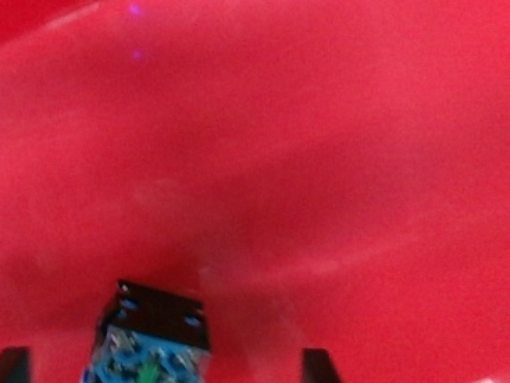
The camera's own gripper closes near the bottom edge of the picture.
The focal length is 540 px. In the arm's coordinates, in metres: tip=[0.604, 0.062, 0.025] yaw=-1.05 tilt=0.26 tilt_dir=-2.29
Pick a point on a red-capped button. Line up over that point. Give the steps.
Red-capped button: at (147, 371)
Going straight down, the gripper lands at: (166, 361)
Error right in the picture ≈ -0.006 m
Error up in the picture ≈ -0.003 m
Picture right, in the arm's axes = (cos(yaw), sin(yaw)) = (cos(-1.05), sin(-1.05)) = (0.498, -0.867)
Picture up, in the arm's axes = (-sin(yaw), cos(yaw)) = (0.867, 0.498)
Move = error right · picture right + error up · picture up = -0.006 · (0.498, -0.867) + (-0.003) · (0.867, 0.498) = (-0.006, 0.004) m
New position = tip + move = (0.604, 0.062) + (-0.006, 0.004) = (0.598, 0.066) m
Distance to move = √((-0.006)² + 0.004²) = 0.007 m
Lined up already (within 0.02 m)? 0.007 < 0.02, so yes
